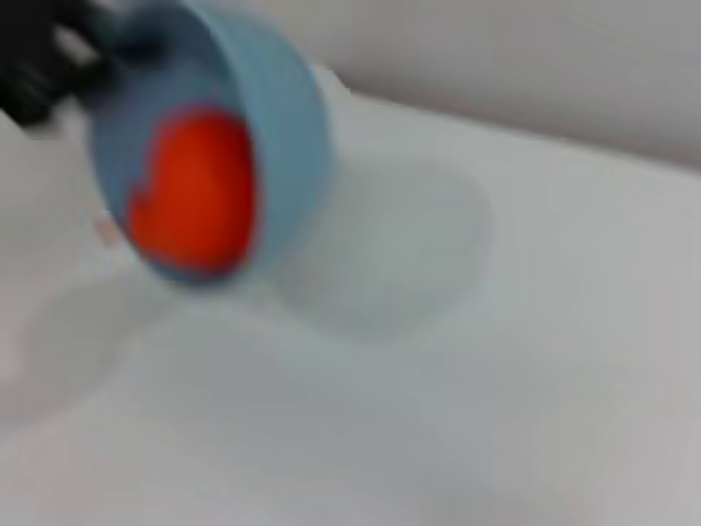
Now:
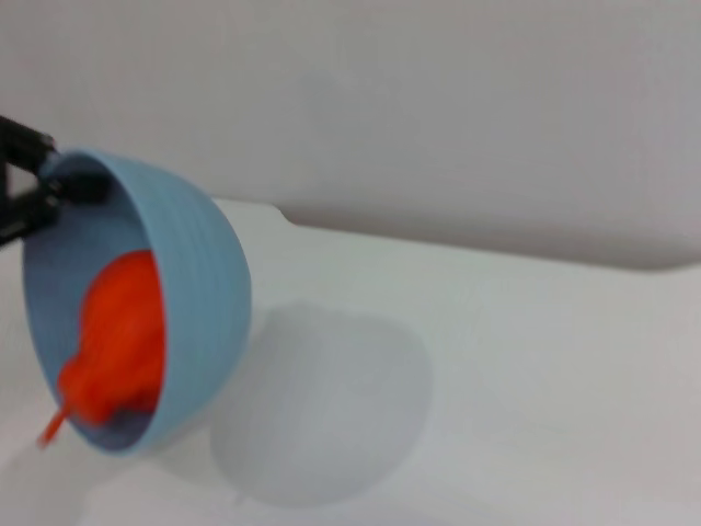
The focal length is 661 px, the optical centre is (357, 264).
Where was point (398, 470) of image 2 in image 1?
[488, 407]
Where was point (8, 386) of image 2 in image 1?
[59, 264]
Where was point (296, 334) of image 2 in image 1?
[368, 237]
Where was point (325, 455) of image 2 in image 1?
[409, 381]
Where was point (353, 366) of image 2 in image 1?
[434, 282]
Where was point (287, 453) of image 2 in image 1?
[367, 374]
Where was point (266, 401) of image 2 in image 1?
[341, 313]
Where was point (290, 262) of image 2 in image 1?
[356, 146]
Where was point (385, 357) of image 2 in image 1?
[469, 275]
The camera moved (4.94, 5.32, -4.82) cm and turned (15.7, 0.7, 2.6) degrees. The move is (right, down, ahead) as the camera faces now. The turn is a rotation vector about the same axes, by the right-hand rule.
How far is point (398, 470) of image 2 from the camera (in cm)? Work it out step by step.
Same point in image 1: (488, 407)
Lens distortion: small
Without the rotation = (488, 407) rotated by (-15.7, -0.7, -2.6) degrees = (504, 606)
Parallax in y = 606 − 470 = 136 px
Pixels from centre = 606 − 264 = 342 px
Depth = (focal length × move down − pixels from centre × move ahead) ÷ parallax = (661 × 5.32 − 342 × (-4.82)) ÷ 136 = (3516.52 − (-1648.44)) ÷ 136 = 5164.96 ÷ 136 = 38.0 cm
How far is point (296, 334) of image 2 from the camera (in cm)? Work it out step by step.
Same point in image 1: (368, 237)
Lens distortion: small
Without the rotation = (368, 237) rotated by (-15.7, -0.7, -2.6) degrees = (363, 421)
Parallax in y = 421 − 334 = 87 px
Pixels from centre = 421 − 264 = 157 px
Depth = (focal length × move down − pixels from centre × move ahead) ÷ parallax = (661 × 5.32 − 157 × (-4.82)) ÷ 87 = (3516.52 − (-756.74)) ÷ 87 = 4273.26 ÷ 87 = 49.1 cm
